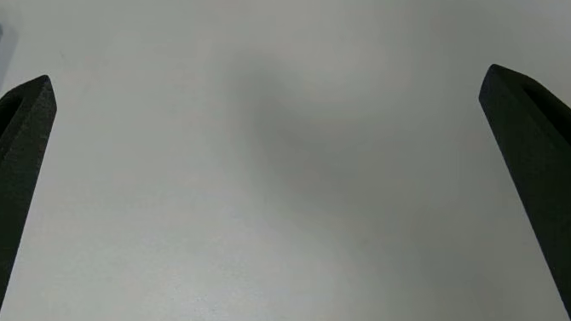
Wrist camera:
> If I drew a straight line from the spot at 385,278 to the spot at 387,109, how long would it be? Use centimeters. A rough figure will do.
About 7 centimeters, straight-line.
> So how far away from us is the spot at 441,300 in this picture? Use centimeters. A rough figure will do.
Somewhere near 25 centimeters.
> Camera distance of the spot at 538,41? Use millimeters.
That's 258 millimeters.
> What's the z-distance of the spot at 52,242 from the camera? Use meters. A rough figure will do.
That's 0.26 meters.
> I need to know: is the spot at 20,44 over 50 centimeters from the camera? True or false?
False.
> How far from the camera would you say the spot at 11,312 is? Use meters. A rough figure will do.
Estimated at 0.26 meters.
